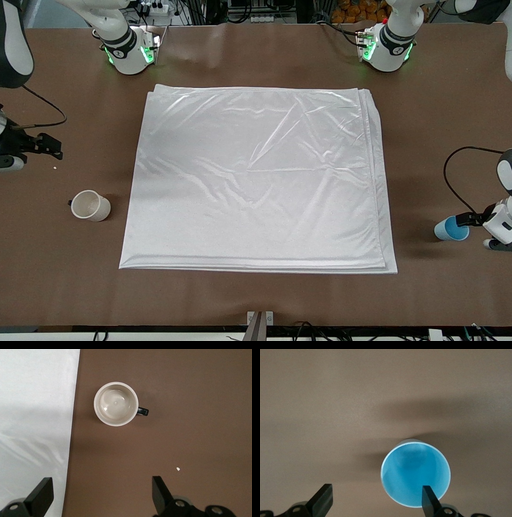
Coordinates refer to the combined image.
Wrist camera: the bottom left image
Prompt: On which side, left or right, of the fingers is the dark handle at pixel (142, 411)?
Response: Right

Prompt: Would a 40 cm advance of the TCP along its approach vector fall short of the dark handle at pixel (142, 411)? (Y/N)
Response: N

